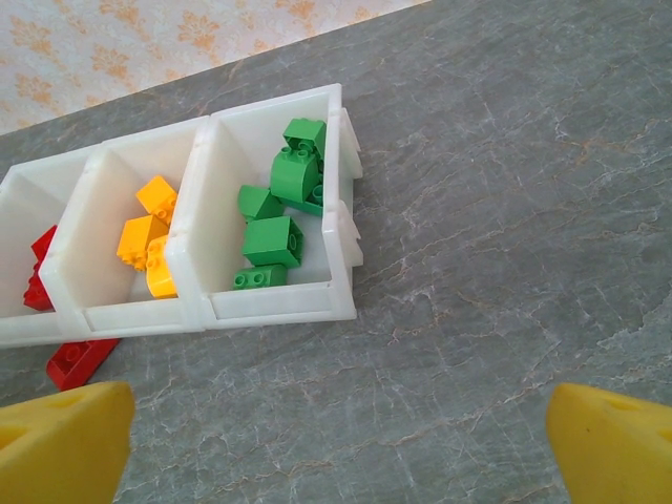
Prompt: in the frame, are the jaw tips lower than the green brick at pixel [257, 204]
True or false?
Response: true

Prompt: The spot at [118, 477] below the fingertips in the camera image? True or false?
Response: true

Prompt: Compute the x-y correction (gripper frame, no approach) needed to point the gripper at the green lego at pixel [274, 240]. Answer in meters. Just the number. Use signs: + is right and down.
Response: [-0.052, 0.063]

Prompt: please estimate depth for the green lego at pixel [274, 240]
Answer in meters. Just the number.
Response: 0.323

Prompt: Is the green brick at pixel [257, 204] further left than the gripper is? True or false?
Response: true

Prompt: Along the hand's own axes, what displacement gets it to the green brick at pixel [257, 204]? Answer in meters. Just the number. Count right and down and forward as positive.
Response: [-0.071, 0.046, 0.262]

